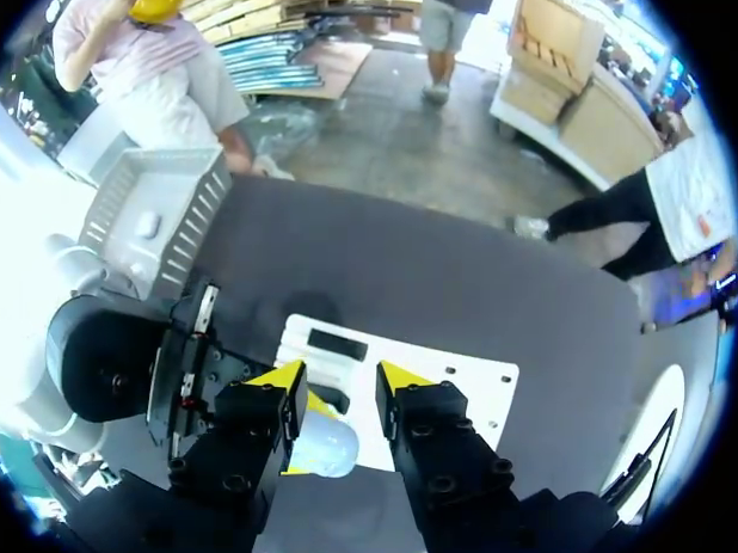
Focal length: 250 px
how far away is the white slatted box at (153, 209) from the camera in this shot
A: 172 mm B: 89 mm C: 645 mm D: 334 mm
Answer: D
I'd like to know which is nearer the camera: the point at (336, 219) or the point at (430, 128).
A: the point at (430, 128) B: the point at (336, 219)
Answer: B
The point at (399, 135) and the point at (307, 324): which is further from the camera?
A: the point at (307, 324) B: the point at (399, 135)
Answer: B
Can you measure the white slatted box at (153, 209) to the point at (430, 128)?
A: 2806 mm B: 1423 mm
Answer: B
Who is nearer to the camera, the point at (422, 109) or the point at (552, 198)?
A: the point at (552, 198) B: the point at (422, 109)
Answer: A
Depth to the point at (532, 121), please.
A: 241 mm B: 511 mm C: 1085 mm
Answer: C
